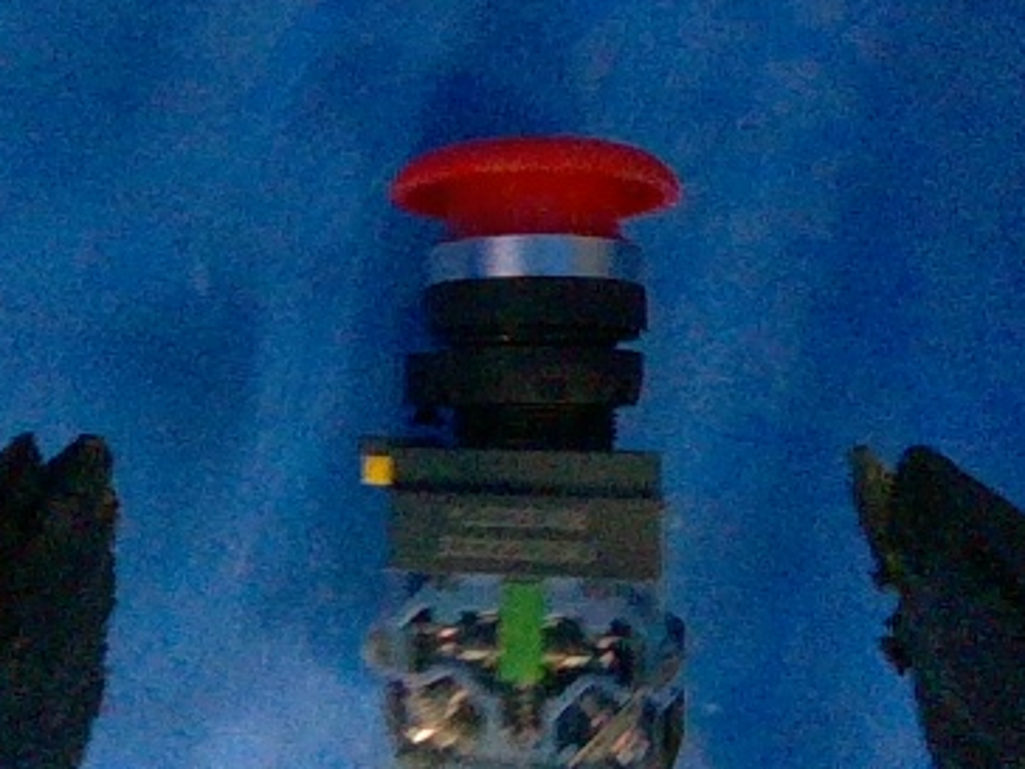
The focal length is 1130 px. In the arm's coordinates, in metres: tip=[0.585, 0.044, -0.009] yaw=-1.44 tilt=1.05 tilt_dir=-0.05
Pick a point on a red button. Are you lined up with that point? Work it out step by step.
Red button: pixel (511, 184)
Where the gripper would land, going straight down: (300, 614)
Gap right in the picture ≈ 0.017 m
Gap up in the picture ≈ 0.051 m
Picture right, in the arm's axes = (cos(yaw), sin(yaw)) = (cos(-1.44), sin(-1.44)) = (0.130, -0.991)
Picture up, in the arm's axes = (-sin(yaw), cos(yaw)) = (0.991, 0.130)
Move = gap right × picture right + gap up × picture up = 0.017 × (0.130, -0.991) + 0.051 × (0.991, 0.130) = (0.053, -0.010) m
Goal = tip + move = (0.585, 0.044) + (0.053, -0.010) = (0.638, 0.034) m
Distance to move = √(0.053² + (-0.010)²) = 0.054 m
Lined up (within 0.02 m)? 0.054 ≥ 0.02, so no
